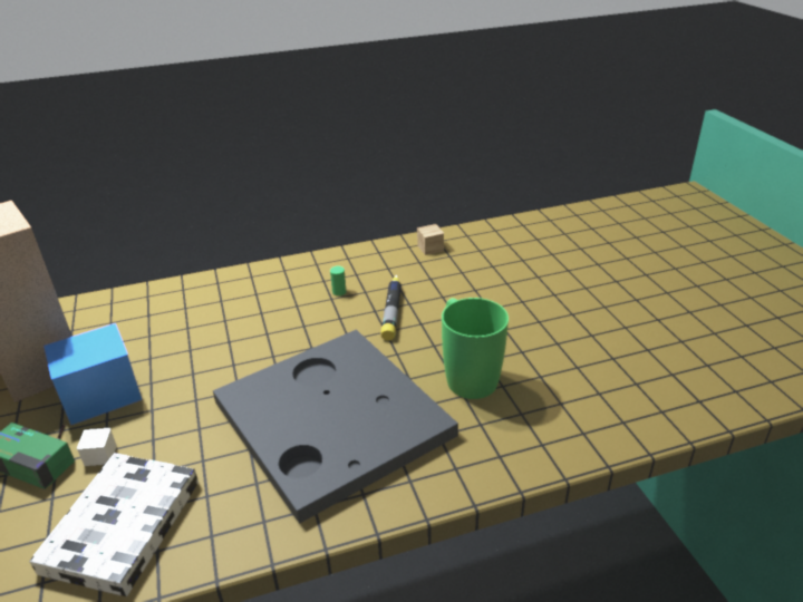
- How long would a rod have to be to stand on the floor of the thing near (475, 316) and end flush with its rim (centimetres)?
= 9.0
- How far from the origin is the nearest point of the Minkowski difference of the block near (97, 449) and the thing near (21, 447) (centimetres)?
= 1.1
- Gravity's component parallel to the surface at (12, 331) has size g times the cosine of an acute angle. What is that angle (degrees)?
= 0
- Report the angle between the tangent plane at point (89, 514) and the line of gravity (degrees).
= 90
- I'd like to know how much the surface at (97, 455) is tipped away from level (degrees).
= 90
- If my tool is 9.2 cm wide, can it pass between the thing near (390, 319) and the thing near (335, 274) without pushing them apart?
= no
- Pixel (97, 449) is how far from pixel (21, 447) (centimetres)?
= 7.5
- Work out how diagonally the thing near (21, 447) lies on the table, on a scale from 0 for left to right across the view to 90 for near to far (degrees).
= 23
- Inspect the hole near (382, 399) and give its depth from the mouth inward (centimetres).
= 0.4
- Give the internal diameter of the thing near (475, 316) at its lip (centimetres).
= 7.0
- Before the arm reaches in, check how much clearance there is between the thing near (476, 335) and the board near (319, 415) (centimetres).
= 3.5
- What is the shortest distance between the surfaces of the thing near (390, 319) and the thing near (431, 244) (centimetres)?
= 8.3
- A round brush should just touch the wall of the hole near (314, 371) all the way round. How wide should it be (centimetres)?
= 5.1
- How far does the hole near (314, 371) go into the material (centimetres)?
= 1.0
